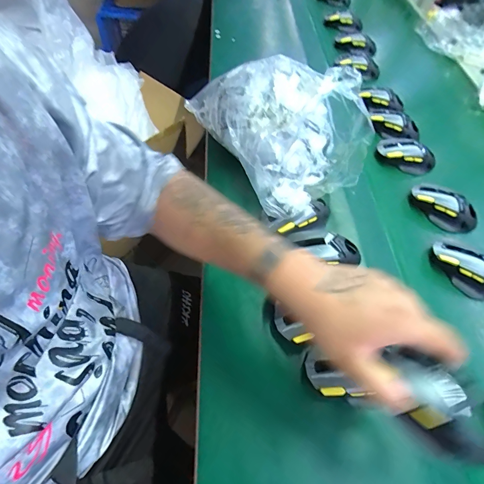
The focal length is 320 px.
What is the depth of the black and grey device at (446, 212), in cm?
55.9
